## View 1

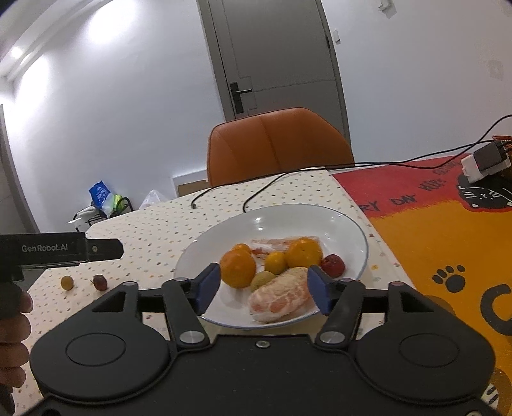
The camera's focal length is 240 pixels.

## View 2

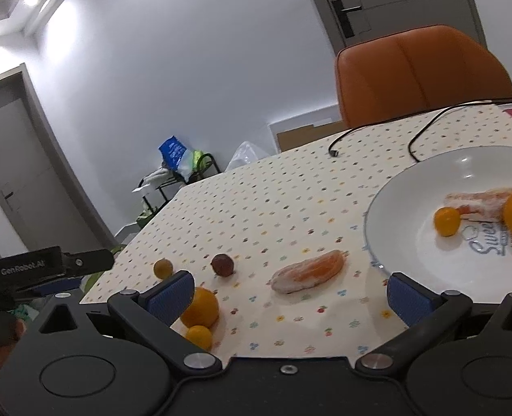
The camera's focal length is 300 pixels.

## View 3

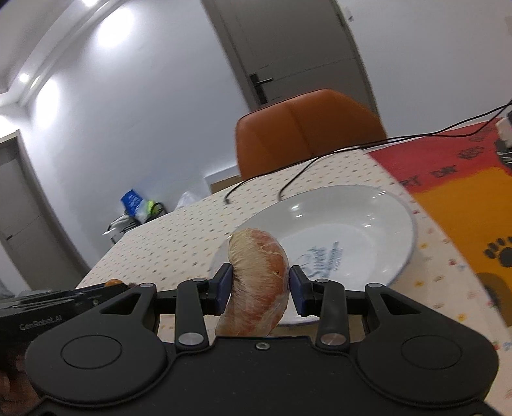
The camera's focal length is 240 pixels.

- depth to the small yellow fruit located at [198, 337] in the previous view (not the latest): 0.24 m
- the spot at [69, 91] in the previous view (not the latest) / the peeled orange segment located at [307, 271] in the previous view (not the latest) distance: 2.79 m
